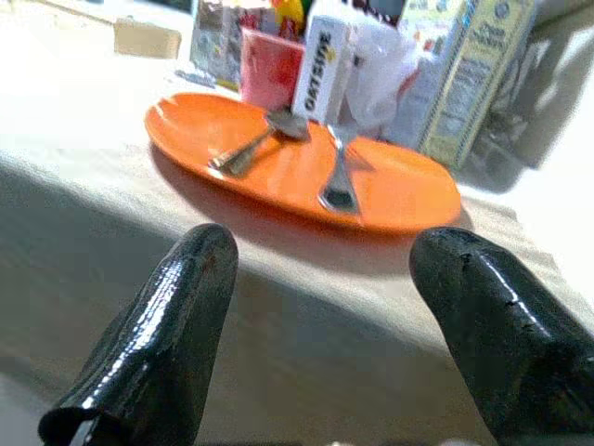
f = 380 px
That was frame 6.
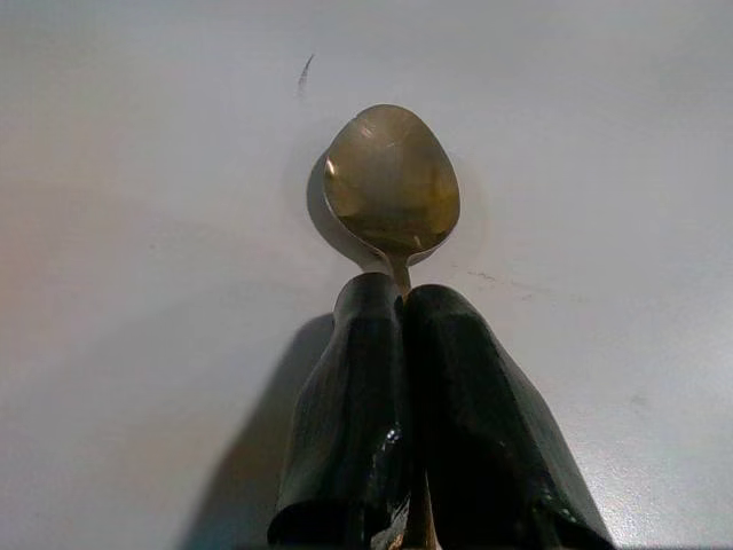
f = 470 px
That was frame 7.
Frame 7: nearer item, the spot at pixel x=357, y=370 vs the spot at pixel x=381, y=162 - The spot at pixel x=357, y=370
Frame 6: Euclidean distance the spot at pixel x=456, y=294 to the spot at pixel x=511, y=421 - 1.0 inches
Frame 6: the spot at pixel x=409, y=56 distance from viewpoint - 15.8 inches
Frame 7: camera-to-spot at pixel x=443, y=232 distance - 4.8 inches
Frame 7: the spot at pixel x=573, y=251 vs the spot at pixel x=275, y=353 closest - The spot at pixel x=275, y=353
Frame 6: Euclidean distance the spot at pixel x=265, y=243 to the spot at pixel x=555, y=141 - 13.1 inches
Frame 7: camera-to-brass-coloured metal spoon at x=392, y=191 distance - 4.8 inches
